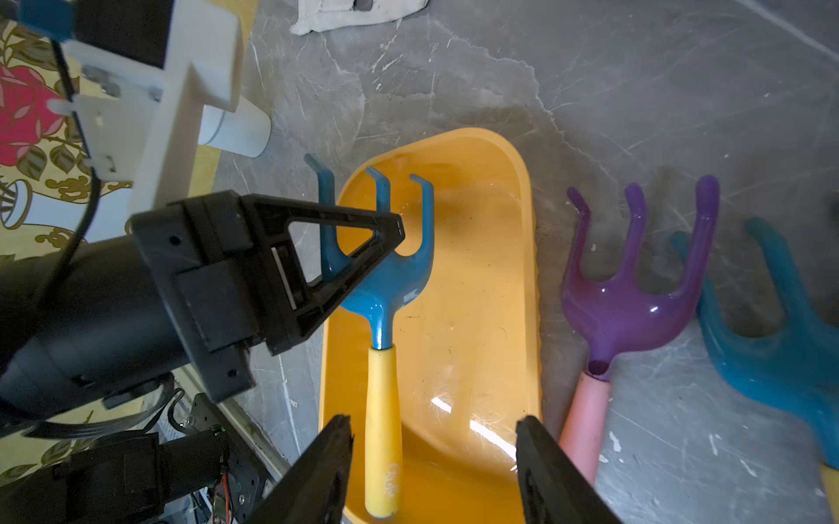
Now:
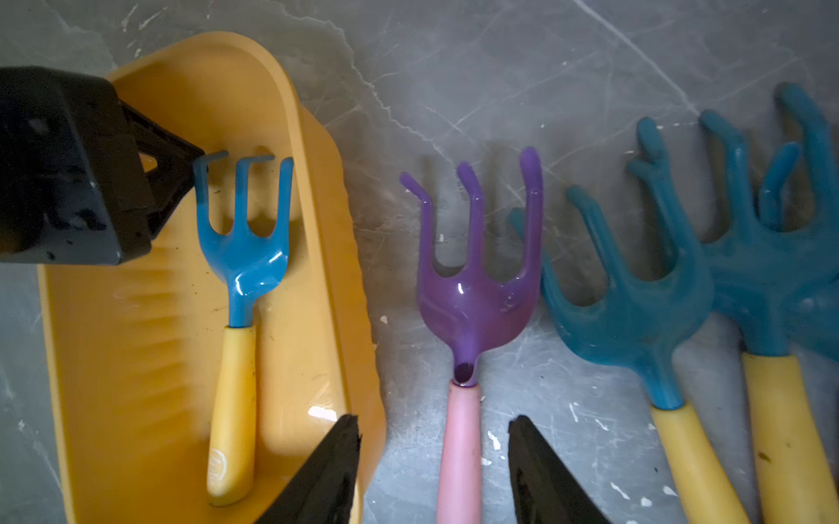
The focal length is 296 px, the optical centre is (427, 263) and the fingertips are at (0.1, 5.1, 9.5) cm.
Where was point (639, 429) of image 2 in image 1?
[800, 489]
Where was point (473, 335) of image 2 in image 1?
[611, 337]
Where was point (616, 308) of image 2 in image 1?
[791, 349]
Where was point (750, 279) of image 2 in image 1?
out of view
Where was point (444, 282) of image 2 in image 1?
[590, 286]
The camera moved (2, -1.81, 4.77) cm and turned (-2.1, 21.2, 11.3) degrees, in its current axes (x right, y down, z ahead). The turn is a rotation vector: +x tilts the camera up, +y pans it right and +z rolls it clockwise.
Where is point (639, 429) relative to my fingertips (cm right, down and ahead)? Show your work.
Match in image 1: (800, 489)
Lens distortion: small
Corrected for the turn = (800, 489) rotated by (2.1, -21.2, -11.3) degrees = (619, 366)
Disparity in y = 366 - 429 = -63 px
Pixels from centre = 366 - 263 = 103 px
Depth = (focal length * move down - pixels from centre * move ahead) / disparity = (296 * (-1.81) - 103 * 4.77) / (-63) = (-535.76 - 491.31) / (-63) = -1027.07 / (-63) = 16.3 cm
Right of the camera ~ 11.7 cm
Down from the camera ~ 8.6 cm
From the fingertips = (right, down, depth) - fingertips = (11.7, 8.6, 16.3) - (0.1, 5.1, 9.5) = (11.6, 3.5, 6.8) cm
If I closed now, would that point be between the fingertips? no
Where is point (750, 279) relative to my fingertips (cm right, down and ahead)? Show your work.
Match in image 1: out of view, so can't triangulate
Estimated depth ~ 14.0 cm
Right of the camera = (x - centre x) * depth / focal length = (750 - 427) * 14.0 / 296 = 15.3 cm
Down from the camera = (y - centre y) * depth / focal length = (279 - 263) * 14.0 / 296 = 0.8 cm
From the fingertips = (right, down, depth) - fingertips = (15.3, 0.8, 14.0) - (0.1, 5.1, 9.5) = (15.2, -4.3, 4.5) cm
If I closed now, would that point be between the fingertips? no
